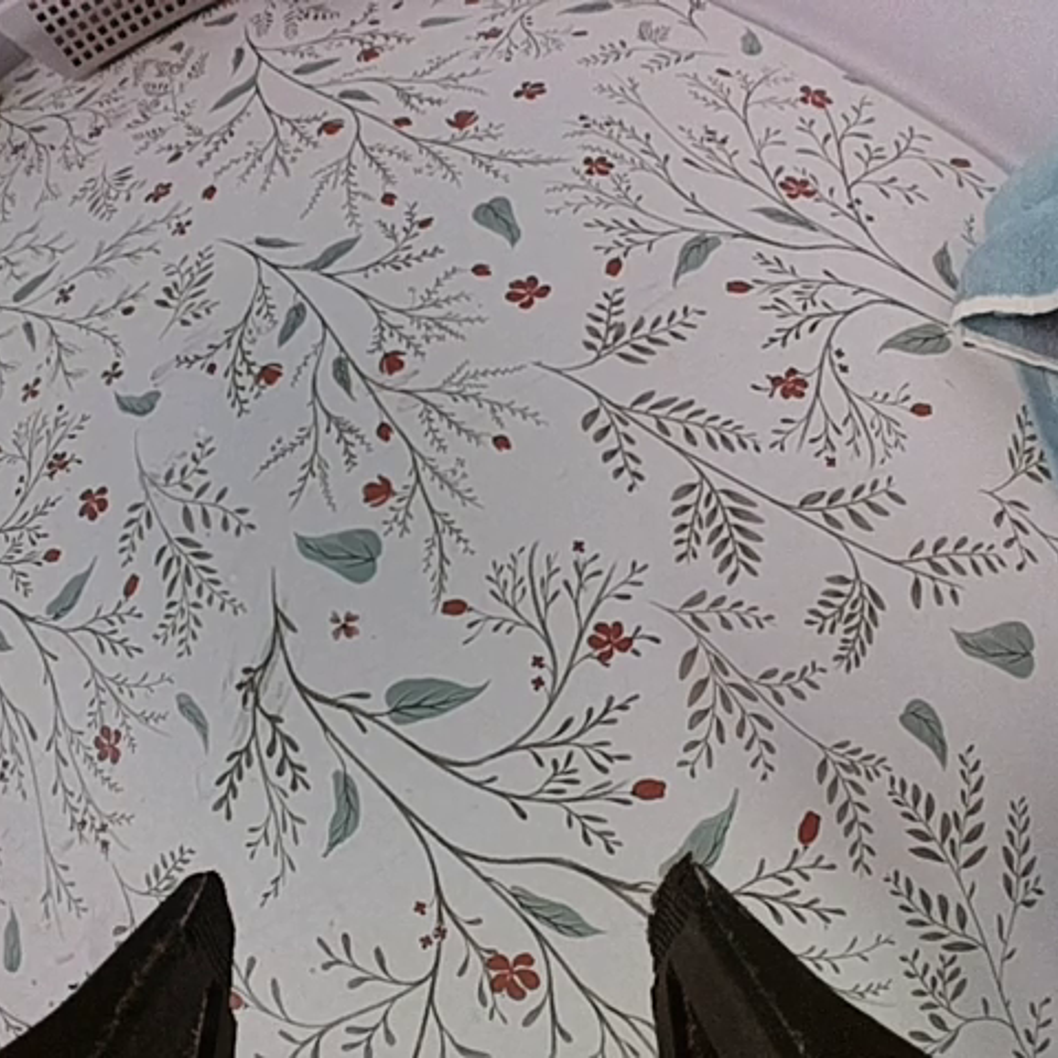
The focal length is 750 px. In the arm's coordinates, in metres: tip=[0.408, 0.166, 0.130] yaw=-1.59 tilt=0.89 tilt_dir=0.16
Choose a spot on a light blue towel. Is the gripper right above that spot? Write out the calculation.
Light blue towel: at (1043, 303)
Where the gripper would land: (534, 871)
Offset right in the picture ≈ 0.192 m
Offset up in the picture ≈ 0.150 m
Picture right, in the arm's axes = (cos(yaw), sin(yaw)) = (cos(-1.59), sin(-1.59)) = (-0.019, -1.000)
Picture up, in the arm's axes = (-sin(yaw), cos(yaw)) = (1.000, -0.019)
Move = offset right × picture right + offset up × picture up = 0.192 × (-0.019, -1.000) + 0.150 × (1.000, -0.019) = (0.146, -0.195) m
New position = tip + move = (0.408, 0.166) + (0.146, -0.195) = (0.554, -0.029) m
Distance to move = √(0.146² + (-0.195)²) = 0.244 m
Lined up (within 0.02 m)? 0.244 ≥ 0.02, so no
